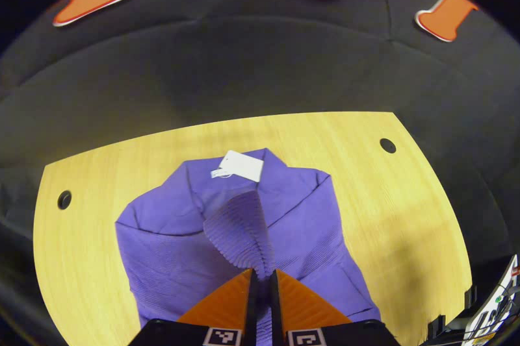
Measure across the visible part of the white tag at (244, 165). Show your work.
Physical span ≈ 7.8 cm
Edges: (223, 159), (261, 171)
Span in pixels = sqrt((261 - 223)^2 + (171 - 159)^2) = 40 px
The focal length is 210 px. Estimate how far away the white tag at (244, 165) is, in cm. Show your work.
Depth = focal length * physical span / span in pixels = 210 * 7.8 / 40 = 41.0 cm
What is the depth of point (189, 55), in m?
0.235
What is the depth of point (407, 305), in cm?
28.3
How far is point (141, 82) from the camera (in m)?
0.256
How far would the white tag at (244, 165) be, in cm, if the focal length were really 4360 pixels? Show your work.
Depth = focal length * physical span / span in pixels = 4360 * 7.8 / 40 = 850.2 cm
